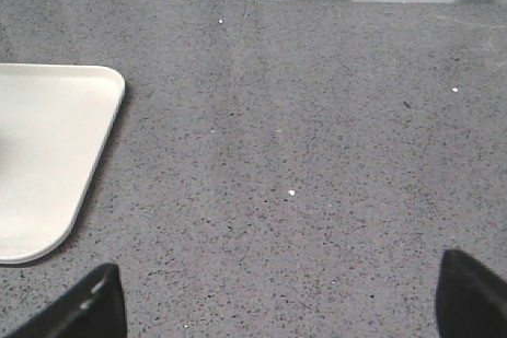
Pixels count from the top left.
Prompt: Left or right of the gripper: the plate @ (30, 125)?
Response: My answer: left.

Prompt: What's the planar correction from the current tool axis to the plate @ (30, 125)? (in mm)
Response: Go 221 mm to the left and 75 mm down.

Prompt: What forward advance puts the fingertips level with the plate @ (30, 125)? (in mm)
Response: Roughly 353 mm.

